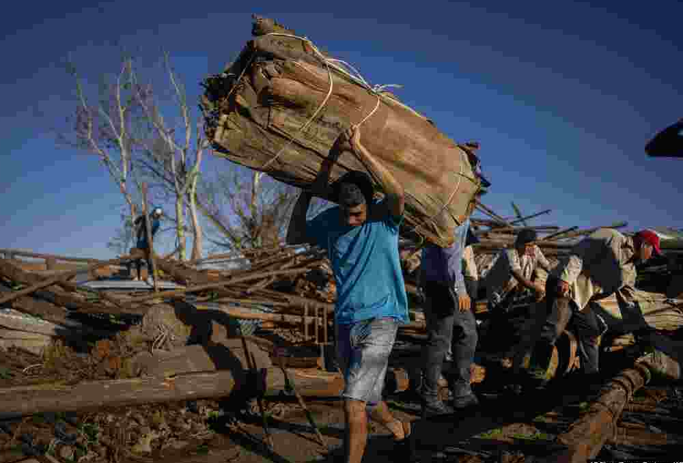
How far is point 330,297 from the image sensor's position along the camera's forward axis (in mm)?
8986

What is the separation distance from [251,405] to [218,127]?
114 inches

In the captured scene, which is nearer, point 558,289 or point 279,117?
point 279,117

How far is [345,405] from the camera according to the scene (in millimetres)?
2898

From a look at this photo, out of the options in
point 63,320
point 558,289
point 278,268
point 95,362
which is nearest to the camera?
point 95,362

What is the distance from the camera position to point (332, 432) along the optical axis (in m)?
4.12

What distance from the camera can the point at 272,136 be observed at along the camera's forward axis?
9.91ft

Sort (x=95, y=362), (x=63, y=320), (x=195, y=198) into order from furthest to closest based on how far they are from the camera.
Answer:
1. (x=195, y=198)
2. (x=63, y=320)
3. (x=95, y=362)

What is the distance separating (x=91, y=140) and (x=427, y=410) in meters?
21.5

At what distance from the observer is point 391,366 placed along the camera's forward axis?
232 inches

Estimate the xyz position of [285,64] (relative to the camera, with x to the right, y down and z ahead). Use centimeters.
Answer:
(-34, -101, 283)

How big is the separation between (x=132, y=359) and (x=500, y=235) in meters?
7.53

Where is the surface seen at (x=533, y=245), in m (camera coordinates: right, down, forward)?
(2.85, 0.21, 6.99)

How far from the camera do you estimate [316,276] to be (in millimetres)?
9259

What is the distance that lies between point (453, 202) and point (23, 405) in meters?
3.13

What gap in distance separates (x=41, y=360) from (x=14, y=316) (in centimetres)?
138

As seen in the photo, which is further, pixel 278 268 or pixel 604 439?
pixel 278 268

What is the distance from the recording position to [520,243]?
22.2 feet

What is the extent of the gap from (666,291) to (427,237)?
5278 mm

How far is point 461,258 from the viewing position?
440 centimetres

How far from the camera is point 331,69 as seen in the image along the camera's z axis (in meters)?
3.06

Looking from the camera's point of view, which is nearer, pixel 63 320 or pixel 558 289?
pixel 558 289

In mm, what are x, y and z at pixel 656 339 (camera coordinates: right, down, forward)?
(3609, 1239, 5399)
